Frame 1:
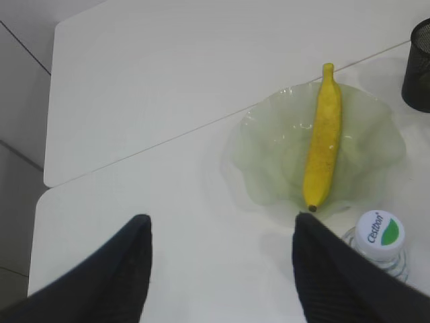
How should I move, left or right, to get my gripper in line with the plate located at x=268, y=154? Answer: right
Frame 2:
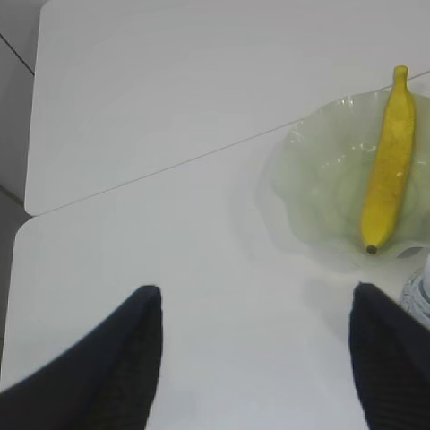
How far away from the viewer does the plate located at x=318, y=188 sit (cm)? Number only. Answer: 51.7
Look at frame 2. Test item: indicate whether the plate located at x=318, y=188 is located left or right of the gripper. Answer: right
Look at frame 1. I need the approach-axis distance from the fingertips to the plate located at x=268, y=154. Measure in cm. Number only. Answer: 36.6
